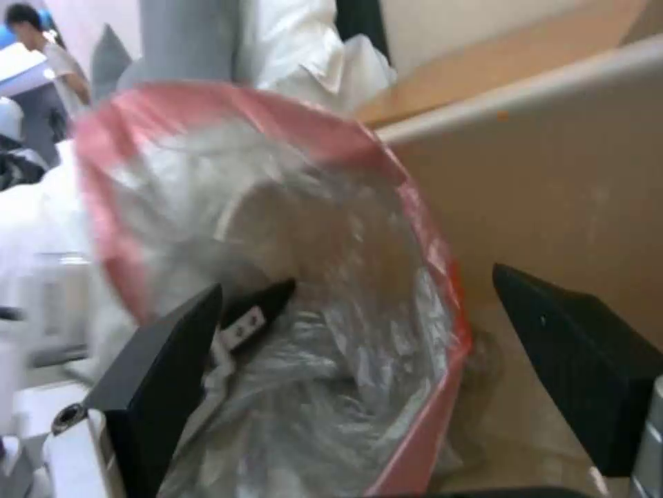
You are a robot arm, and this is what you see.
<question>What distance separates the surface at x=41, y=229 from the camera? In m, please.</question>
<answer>Somewhere near 0.386 m.</answer>
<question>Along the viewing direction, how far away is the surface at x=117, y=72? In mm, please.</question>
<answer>Roughly 1109 mm.</answer>
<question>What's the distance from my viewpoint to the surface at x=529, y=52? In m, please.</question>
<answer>The depth is 0.409 m.</answer>
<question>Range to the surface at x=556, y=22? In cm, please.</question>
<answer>About 48.7 cm from the camera.</answer>
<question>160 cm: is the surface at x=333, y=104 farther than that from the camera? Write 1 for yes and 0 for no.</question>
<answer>0</answer>
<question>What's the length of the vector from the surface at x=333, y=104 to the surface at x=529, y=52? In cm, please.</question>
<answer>They're about 36.4 cm apart.</answer>
